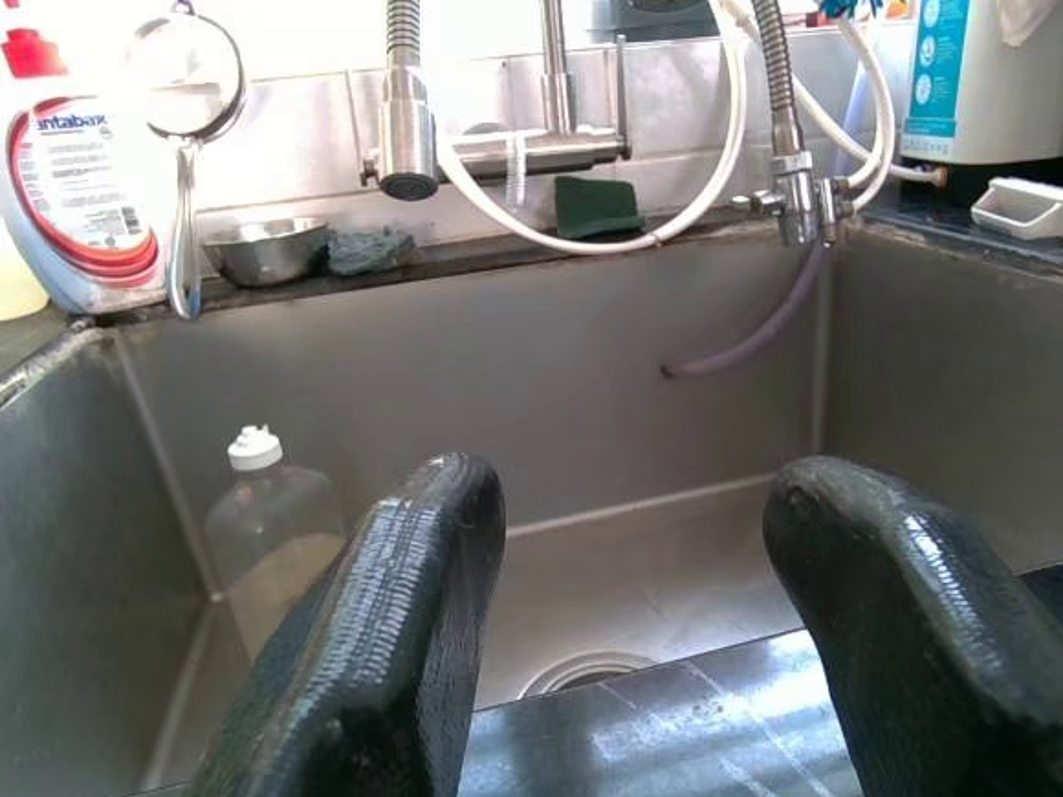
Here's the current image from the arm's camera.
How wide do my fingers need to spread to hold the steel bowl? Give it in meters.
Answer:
About 0.071 m.
